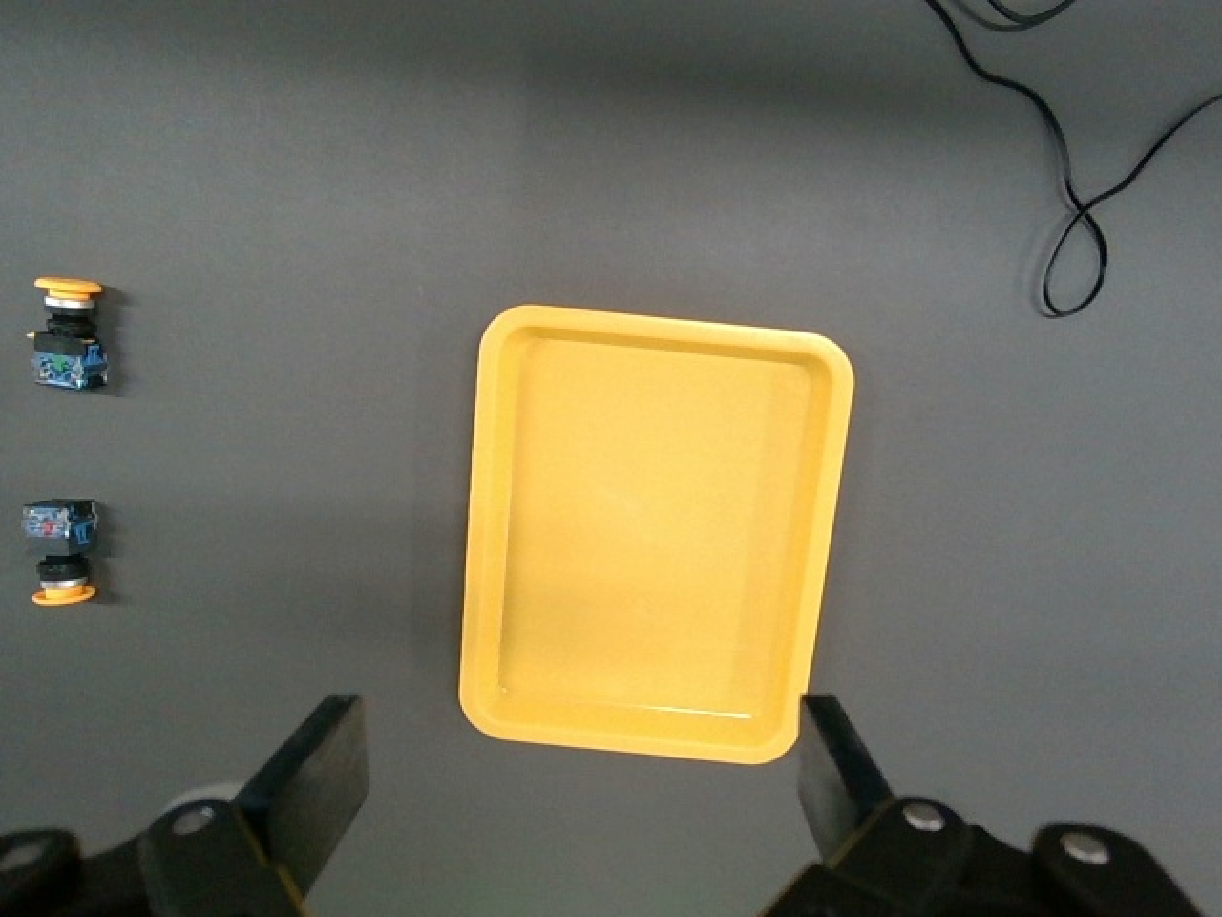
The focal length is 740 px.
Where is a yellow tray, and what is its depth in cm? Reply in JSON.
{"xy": [655, 463], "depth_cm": 55.6}
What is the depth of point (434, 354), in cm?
55.1
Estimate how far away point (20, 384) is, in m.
0.57
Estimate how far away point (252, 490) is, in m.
0.58
